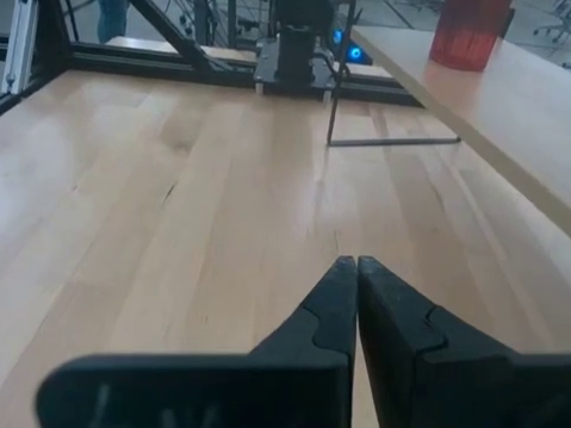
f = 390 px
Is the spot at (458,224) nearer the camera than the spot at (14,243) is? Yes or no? no
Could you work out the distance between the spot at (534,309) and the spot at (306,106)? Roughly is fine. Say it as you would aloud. sixteen inches
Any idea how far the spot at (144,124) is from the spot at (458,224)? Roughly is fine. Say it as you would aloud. fifteen inches
